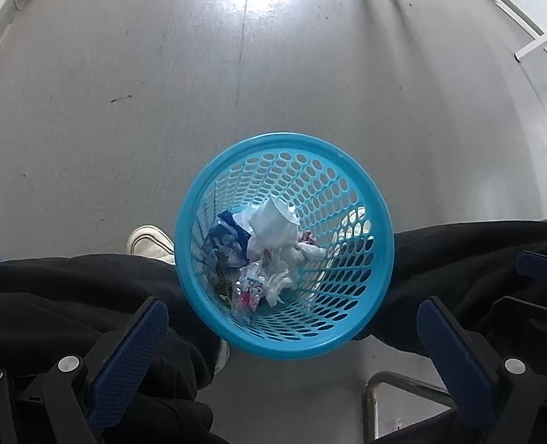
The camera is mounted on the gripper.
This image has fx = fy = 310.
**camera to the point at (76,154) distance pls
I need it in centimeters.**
about 51.7 centimeters

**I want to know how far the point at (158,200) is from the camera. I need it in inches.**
about 21.7 inches

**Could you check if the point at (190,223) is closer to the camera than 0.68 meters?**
yes

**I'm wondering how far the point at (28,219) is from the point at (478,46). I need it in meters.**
about 1.749 meters

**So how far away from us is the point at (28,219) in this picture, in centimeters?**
about 46.6 centimeters

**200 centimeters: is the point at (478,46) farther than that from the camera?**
no

